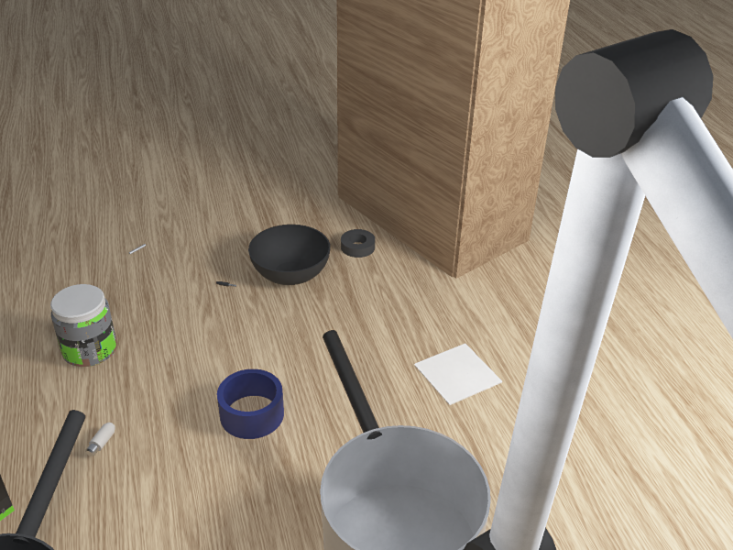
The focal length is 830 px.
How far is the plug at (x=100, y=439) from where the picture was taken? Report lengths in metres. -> 1.16 m
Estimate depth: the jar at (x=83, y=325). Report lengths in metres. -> 1.24 m
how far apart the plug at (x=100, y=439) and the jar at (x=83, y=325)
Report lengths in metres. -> 0.18 m
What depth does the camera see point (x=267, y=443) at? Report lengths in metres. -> 1.18 m
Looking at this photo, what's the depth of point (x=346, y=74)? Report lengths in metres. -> 1.50 m
